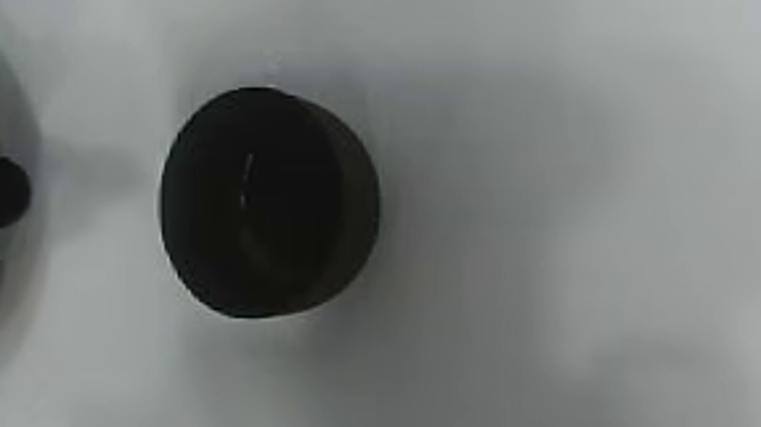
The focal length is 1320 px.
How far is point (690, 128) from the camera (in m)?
0.28
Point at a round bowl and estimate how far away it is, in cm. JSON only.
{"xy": [269, 202], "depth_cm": 30.1}
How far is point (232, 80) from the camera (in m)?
0.32
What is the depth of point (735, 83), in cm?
27.1
